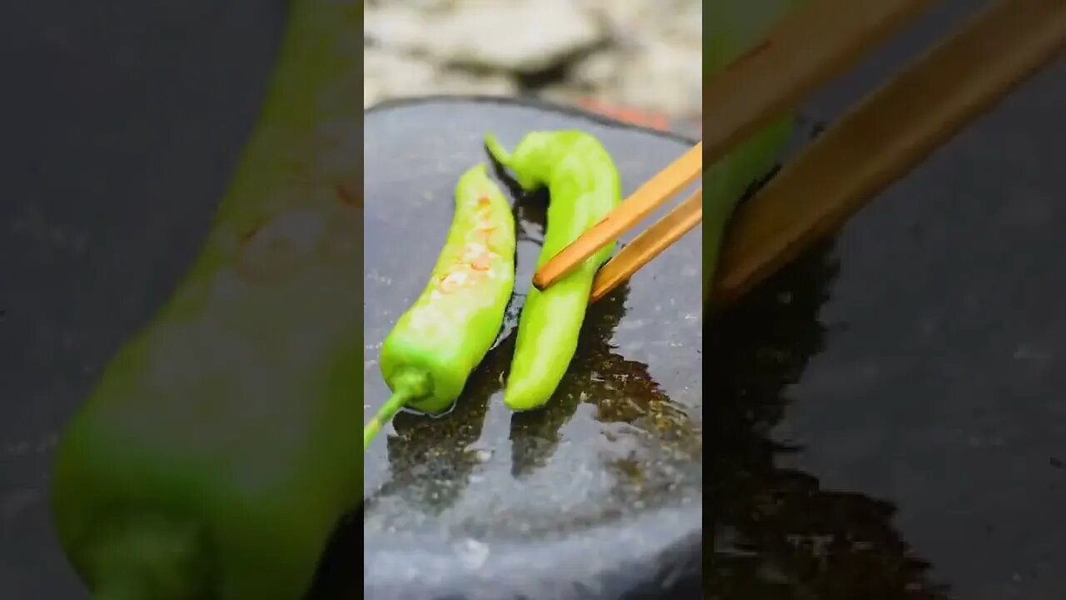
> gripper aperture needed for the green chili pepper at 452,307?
about 31 millimeters
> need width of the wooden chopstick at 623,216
about 9 millimeters
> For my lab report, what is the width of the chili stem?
about 6 millimeters
